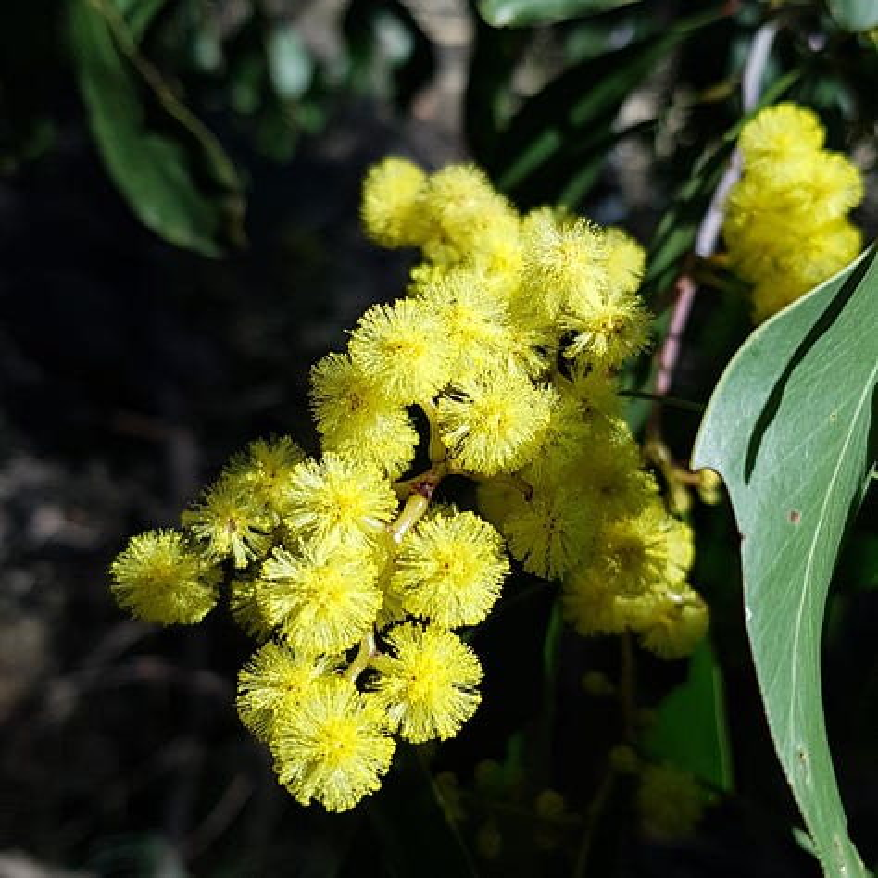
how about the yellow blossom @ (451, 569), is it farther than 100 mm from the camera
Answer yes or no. yes
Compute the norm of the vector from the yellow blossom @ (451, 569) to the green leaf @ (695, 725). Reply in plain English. It's about 68 mm.
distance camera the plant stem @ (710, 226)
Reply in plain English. Approximately 192 mm.
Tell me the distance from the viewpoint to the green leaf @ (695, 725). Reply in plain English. Estimated at 201 mm.
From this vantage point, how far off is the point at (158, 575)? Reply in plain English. It's roughly 152 mm from the lens.
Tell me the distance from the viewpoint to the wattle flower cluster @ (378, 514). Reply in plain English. Looks like 144 mm.
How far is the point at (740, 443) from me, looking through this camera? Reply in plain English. 143 mm.
